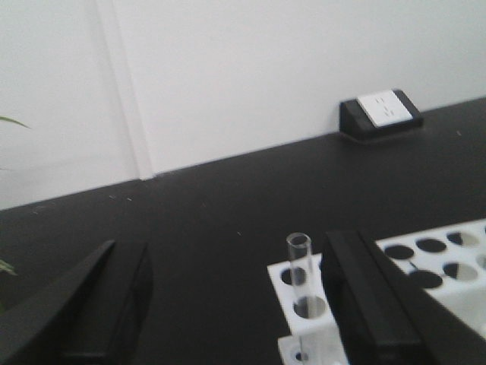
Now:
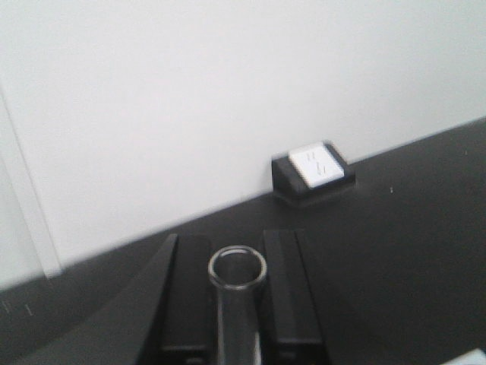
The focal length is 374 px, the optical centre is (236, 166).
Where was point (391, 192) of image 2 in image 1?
[459, 135]
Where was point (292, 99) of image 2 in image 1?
[366, 42]
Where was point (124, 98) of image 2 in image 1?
[212, 31]
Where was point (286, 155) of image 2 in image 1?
[355, 98]
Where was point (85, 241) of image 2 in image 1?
[173, 156]
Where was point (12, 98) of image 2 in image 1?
[125, 26]
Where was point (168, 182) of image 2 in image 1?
[244, 112]
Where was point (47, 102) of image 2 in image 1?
[151, 31]
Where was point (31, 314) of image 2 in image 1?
[132, 202]
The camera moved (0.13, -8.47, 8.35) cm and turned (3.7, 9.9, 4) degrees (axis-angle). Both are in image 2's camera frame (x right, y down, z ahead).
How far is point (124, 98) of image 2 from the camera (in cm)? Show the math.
Same point in image 1: (212, 31)
Lens distortion: small
With the camera's turn undone = (212, 31) rotated by (-3.7, -9.9, -4) degrees = (138, 59)
Parallax in y = 59 - 98 = -39 px
Pixels from centre = 59 - 166 = -107 px
Depth = (focal length * move down - pixels from centre * move ahead) / parallax = (374 * (-8.47) - (-107) * 8.35) / (-39) = (-3167.78 - (-893.45)) / (-39) = -2274.33 / (-39) = 58.3 cm
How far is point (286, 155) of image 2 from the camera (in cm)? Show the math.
Same point in image 1: (355, 98)
Lens distortion: small
With the camera's turn undone = (355, 98) rotated by (-3.7, -9.9, -4) degrees = (282, 119)
Parallax in y = 119 - 155 = -36 px
Pixels from centre = 119 - 166 = -47 px
Depth = (focal length * move down - pixels from centre * move ahead) / parallax = (374 * (-8.47) - (-47) * 8.35) / (-36) = (-3167.78 - (-392.45)) / (-36) = -2775.33 / (-36) = 77.1 cm
